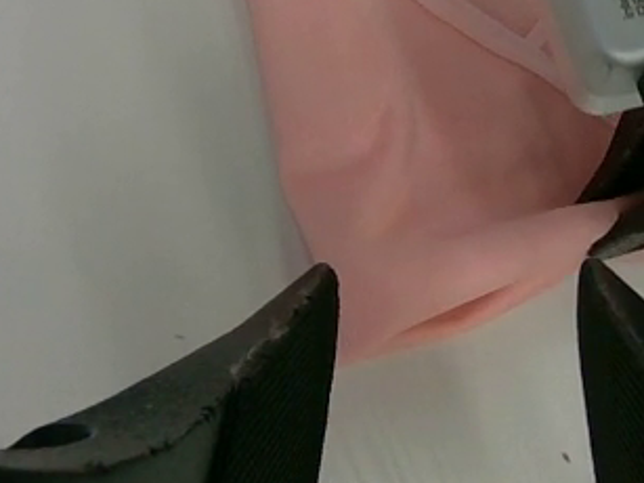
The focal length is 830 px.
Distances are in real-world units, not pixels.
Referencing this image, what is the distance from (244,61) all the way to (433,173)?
79mm

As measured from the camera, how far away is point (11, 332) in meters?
0.256

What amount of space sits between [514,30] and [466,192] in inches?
3.17

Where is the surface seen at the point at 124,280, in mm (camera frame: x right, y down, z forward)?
(-59, 11, 268)

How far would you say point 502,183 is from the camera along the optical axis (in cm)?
30.5

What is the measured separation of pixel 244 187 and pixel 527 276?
0.101 metres

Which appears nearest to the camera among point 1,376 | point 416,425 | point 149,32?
point 1,376

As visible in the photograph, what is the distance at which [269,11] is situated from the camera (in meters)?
0.308

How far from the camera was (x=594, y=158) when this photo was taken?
12.44 inches

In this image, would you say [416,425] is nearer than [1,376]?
No

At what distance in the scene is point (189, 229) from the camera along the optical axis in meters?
0.277

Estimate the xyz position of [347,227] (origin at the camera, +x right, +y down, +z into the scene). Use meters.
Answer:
(0.009, -0.005, 0.276)

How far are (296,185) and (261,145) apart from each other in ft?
0.065

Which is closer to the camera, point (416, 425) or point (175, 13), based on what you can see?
point (416, 425)

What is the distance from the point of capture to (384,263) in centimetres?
26.6

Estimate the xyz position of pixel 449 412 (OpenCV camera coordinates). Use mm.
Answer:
(43, 57, 277)

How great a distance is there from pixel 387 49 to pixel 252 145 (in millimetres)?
68

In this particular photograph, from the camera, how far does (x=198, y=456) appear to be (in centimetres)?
7.7

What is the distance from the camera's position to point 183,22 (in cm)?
30.0

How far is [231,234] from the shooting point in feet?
0.918

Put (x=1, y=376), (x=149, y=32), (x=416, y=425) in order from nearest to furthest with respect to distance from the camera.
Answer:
(x=1, y=376)
(x=416, y=425)
(x=149, y=32)

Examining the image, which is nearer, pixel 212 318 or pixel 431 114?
pixel 212 318

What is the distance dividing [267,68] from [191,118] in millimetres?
34
